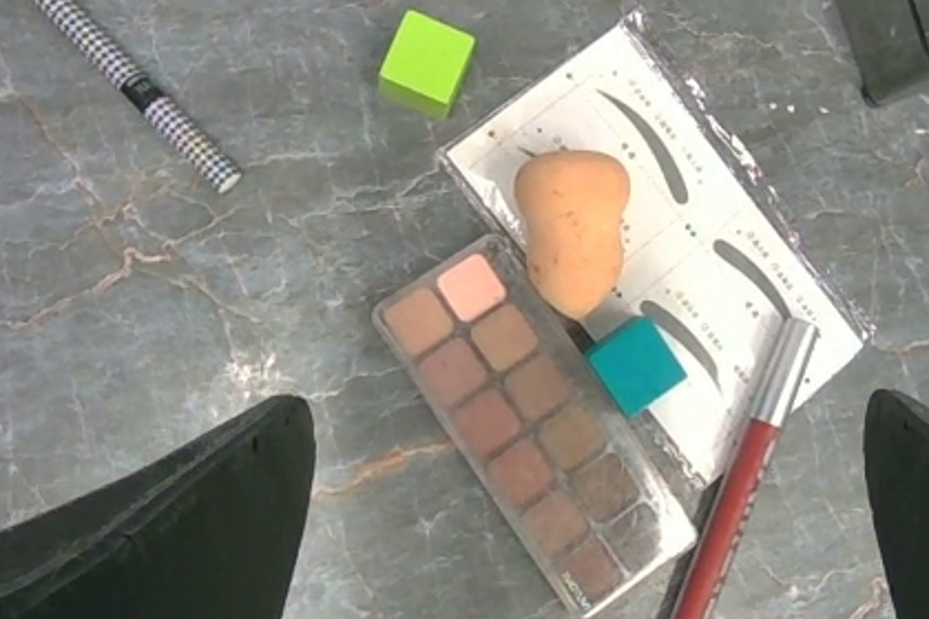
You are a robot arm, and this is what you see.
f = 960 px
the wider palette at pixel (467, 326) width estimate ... 0.051 m
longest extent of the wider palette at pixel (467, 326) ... 0.128 m
